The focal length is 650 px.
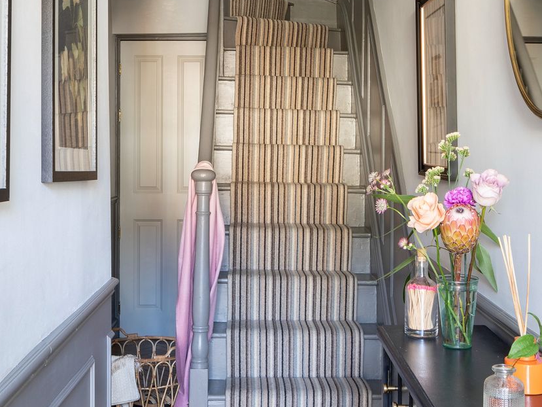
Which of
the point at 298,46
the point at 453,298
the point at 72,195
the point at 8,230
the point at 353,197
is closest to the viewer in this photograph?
the point at 8,230

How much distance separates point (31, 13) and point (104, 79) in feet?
2.89

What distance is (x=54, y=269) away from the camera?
1659 mm

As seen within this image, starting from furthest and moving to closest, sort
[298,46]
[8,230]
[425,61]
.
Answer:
[298,46], [425,61], [8,230]

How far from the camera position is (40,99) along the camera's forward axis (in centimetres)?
156

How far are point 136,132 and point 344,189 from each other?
1.94 meters

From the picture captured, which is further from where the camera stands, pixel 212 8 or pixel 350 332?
pixel 212 8

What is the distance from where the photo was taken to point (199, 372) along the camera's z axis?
2965 mm

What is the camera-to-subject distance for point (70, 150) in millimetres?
1776

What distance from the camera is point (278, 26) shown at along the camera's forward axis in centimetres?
457

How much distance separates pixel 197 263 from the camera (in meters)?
3.00

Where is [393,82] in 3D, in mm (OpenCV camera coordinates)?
(590, -581, 3115)

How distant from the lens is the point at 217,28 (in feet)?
14.3

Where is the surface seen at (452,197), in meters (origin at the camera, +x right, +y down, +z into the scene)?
(0.43, -0.01, 1.52)

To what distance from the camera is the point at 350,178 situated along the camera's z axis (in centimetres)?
412

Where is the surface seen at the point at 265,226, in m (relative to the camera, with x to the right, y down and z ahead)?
(-0.03, 0.13, 3.77)

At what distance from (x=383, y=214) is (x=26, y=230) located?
2.13 meters

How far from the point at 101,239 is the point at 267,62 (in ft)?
8.07

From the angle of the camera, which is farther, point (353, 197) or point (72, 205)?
point (353, 197)

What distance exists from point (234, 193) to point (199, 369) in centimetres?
124

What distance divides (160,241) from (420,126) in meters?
3.02

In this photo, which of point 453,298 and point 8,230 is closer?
point 8,230

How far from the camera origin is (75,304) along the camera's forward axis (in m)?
1.89
